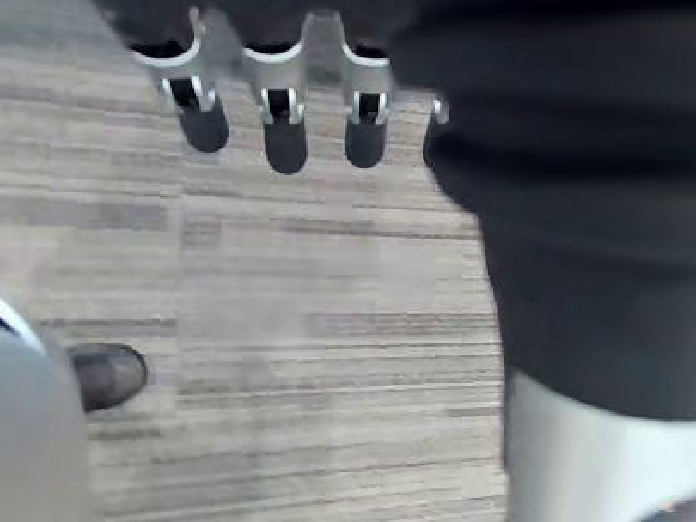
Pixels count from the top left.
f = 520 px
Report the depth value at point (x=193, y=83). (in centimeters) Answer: The depth is 14.5 cm.
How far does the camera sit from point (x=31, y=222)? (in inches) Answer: Approximately 19.1 in.
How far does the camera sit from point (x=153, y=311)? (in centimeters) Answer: Roughly 51.9 cm.
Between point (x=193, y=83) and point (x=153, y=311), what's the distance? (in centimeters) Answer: Estimated: 41.6 cm.
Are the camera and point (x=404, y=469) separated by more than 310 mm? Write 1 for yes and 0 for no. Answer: 1
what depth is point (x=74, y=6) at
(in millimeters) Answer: Close to 511 mm.
